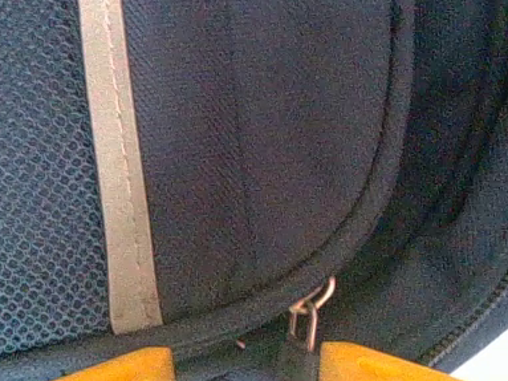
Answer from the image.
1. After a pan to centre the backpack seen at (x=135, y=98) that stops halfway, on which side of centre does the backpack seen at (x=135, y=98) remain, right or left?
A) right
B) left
B) left
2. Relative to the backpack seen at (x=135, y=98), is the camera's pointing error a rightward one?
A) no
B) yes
B) yes
